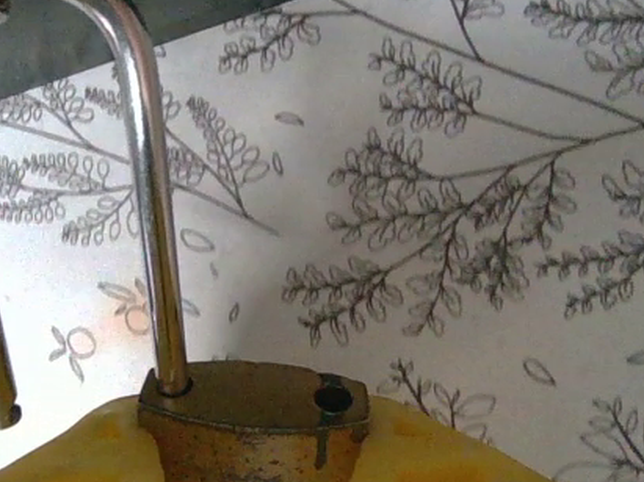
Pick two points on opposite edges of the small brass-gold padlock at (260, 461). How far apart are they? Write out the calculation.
Physical size ≈ 2.3 cm
Endpoints: (160, 454), (352, 468)
Size in the image = √((352 - 160)² + (468 - 454)²) = 193 px
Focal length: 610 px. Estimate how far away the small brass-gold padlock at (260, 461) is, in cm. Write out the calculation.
Distance from the camera = focal length · physical size / size in the image = 610 · 2.3 / 193 = 7.3 cm
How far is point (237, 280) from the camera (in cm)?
11.0
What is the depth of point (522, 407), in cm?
9.9
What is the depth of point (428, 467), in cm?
7.1
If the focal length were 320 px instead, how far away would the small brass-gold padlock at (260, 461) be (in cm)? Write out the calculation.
Distance from the camera = focal length · physical size / size in the image = 320 · 2.3 / 193 = 3.8 cm
